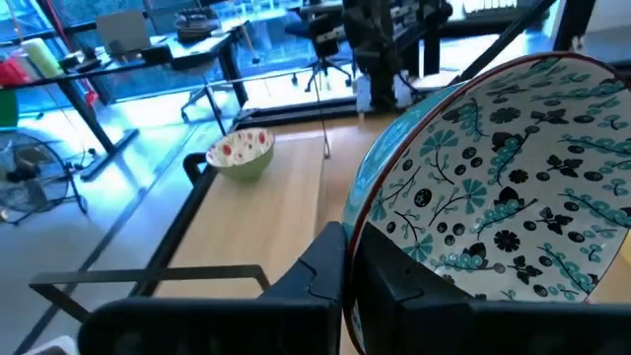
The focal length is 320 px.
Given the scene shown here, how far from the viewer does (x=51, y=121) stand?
3052 millimetres

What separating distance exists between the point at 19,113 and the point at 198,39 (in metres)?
2.421

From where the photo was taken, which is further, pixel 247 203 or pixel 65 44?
pixel 65 44

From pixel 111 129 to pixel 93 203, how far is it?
47.96 inches

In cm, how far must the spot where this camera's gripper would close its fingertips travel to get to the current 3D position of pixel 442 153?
6.0

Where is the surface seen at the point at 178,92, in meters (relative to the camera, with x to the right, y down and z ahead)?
(-1.435, -0.911, 3.267)

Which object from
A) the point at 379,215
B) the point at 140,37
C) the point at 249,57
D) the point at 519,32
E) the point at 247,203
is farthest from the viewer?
the point at 249,57

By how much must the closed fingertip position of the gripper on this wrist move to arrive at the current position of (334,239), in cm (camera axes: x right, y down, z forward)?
(-0.6, -0.3, -2.2)

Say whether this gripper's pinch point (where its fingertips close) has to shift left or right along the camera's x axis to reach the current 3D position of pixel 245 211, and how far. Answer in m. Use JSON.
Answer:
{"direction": "left", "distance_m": 0.125}

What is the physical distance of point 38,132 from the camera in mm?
3074

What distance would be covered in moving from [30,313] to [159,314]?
2128 millimetres

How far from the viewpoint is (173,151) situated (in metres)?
2.569

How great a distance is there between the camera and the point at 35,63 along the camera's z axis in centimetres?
191.7

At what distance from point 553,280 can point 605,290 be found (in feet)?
1.002

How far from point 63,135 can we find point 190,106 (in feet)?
4.013

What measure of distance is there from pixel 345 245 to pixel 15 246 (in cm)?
269.1

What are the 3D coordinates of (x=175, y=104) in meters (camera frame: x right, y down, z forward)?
(-1.456, -0.779, 3.222)

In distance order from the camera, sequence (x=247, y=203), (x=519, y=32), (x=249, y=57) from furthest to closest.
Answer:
(x=249, y=57) → (x=519, y=32) → (x=247, y=203)

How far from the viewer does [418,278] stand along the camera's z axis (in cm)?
6.5

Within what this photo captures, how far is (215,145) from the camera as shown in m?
0.560

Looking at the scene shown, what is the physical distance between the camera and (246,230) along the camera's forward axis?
0.467 metres

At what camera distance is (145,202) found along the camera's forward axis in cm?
208.2

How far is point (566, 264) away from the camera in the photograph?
0.139 m

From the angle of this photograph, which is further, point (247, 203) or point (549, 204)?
point (247, 203)

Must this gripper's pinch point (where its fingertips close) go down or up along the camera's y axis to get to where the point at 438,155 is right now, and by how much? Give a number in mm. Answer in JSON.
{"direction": "up", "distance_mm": 30}

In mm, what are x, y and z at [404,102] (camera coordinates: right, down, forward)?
(196, -179, 725)

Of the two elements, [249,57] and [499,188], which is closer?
[499,188]
